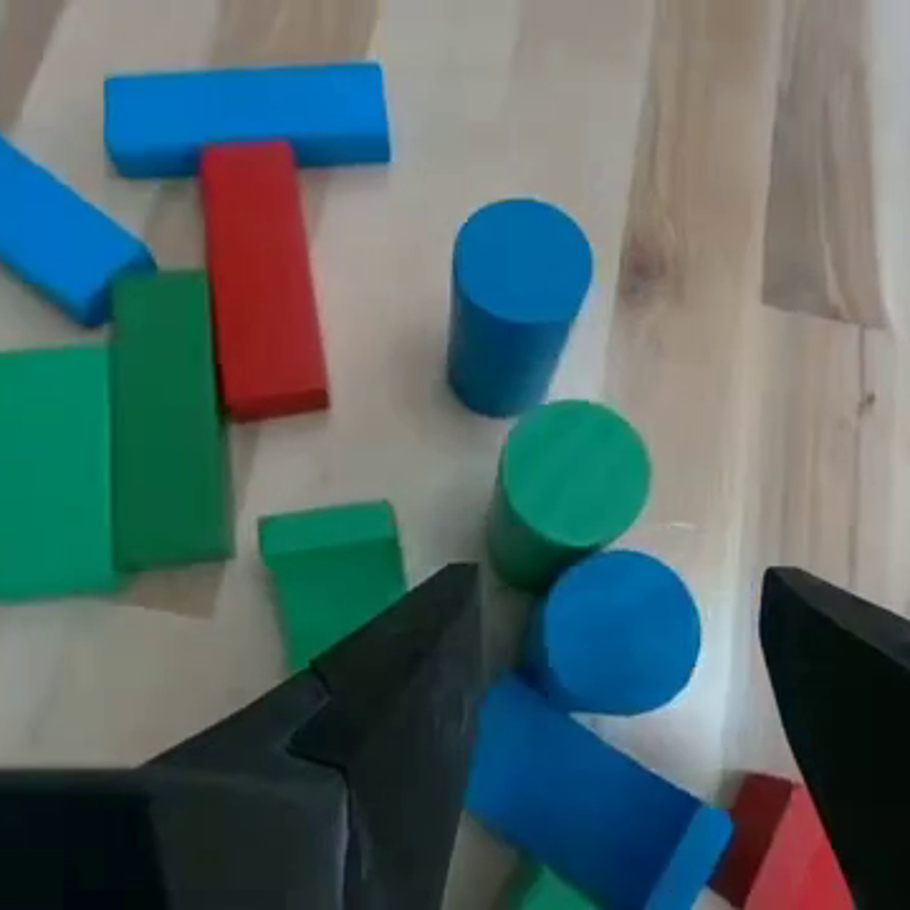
[request] State the lateral offset of the green cylinder at [575, 466] with respect to the gripper tips. (Unit: centimeters)
[reply] 1.0 cm to the left
[request] wrist view, how much up or down to line the jaws with the blue cylinder at [524, 254]? (Unit: centimeters)
[reply] 3.6 cm up
[request] How much should the end effector move right or left, up or down, and forward or back to get to the red bar at [264, 304]? (Unit: centimeters)
[reply] 8.9 cm to the left, 1.9 cm up, 11.3 cm forward
[request] The blue cylinder at [524, 254], left or right of the fingertips, and how much? (Unit: centimeters)
[reply] 2.0 cm to the left
[request] How far must the jaws travel forward to reach the level of the green cylinder at [575, 466]? (Unit: centimeters)
[reply] 5.3 cm
[request] Is the blue cylinder at [524, 254] beyond where the jaws end up after a 14 cm advance along their pointing direction?
[reply] No
